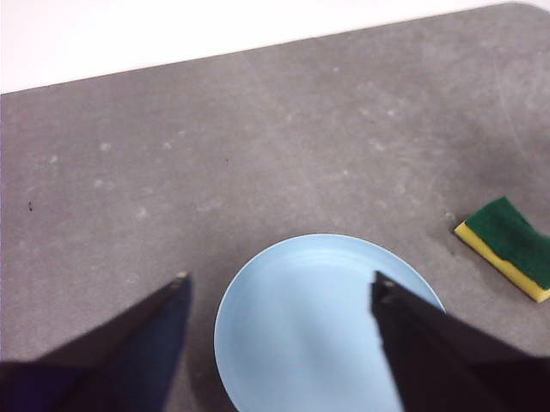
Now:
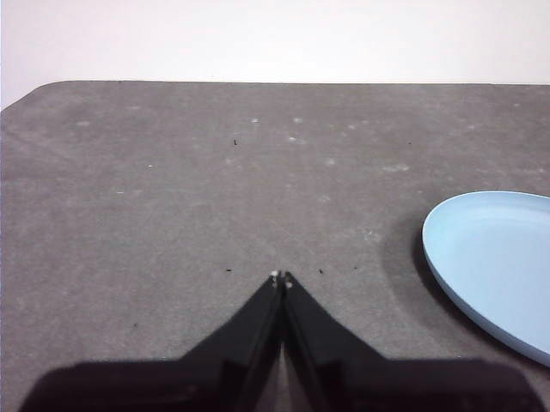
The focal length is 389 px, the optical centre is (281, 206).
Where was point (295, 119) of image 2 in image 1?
[102, 146]
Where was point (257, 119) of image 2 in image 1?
[57, 156]
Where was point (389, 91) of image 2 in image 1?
[211, 70]
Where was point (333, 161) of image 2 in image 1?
[144, 211]
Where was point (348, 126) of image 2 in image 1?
[163, 145]
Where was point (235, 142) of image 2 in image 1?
[30, 207]
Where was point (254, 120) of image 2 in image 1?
[54, 159]
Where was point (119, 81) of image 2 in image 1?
out of view
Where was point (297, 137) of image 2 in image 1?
[105, 179]
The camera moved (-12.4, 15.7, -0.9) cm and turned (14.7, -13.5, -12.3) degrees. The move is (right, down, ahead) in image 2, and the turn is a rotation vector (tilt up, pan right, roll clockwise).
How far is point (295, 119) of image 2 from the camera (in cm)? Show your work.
In image 1: (102, 146)
Lens distortion: small
With the camera's turn undone = (102, 146) rotated by (-14.7, 13.5, 12.3) degrees = (210, 222)
Disparity in y = 222 − 119 = 103 px
Pixels from centre = 222 − 206 = 16 px
Depth = (focal length × move down − pixels from centre × move ahead) / disparity = (389 × 15.7 − 16 × (-0.9)) / 103 = (6107.3 − (-14.4)) / 103 = 6121.7 / 103 = 59.4 cm
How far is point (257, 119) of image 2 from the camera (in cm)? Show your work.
In image 1: (57, 156)
Lens distortion: small
With the camera's turn undone = (57, 156) rotated by (-14.7, 13.5, 12.3) degrees = (171, 223)
Disparity in y = 223 − 119 = 104 px
Pixels from centre = 223 − 206 = 17 px
Depth = (focal length × move down − pixels from centre × move ahead) / disparity = (389 × 15.7 − 17 × (-0.9)) / 104 = (6107.3 − (-15.3)) / 104 = 6122.6 / 104 = 58.9 cm
